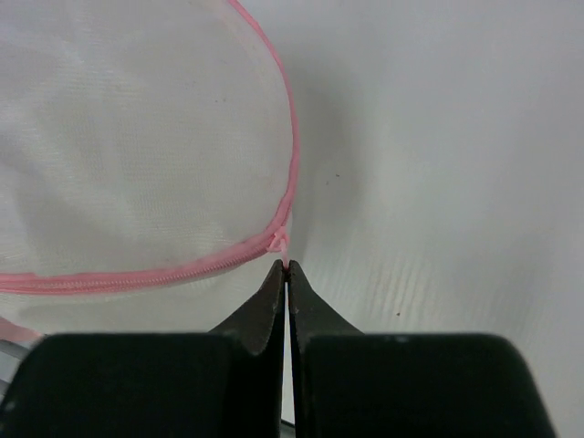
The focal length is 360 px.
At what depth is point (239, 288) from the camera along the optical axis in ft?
0.744

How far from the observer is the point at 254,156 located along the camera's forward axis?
209 millimetres

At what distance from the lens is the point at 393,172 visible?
0.232 m

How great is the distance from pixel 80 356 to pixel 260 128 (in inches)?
7.42

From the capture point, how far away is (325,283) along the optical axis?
235mm

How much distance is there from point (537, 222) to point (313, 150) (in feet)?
0.480

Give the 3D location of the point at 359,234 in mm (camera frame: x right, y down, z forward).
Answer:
(45, 9, 233)

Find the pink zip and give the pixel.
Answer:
(136,276)

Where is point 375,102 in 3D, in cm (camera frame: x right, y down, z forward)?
(5.6, -7.8, 23.6)

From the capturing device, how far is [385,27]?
9.35 inches

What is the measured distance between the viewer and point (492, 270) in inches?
8.62

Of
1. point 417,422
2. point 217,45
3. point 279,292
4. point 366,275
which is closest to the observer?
point 417,422

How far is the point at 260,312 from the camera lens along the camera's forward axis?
0.302ft

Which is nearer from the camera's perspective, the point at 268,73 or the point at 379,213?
the point at 268,73

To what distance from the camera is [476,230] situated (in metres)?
0.222

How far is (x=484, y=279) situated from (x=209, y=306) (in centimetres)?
17.4

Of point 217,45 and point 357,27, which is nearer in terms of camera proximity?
point 217,45
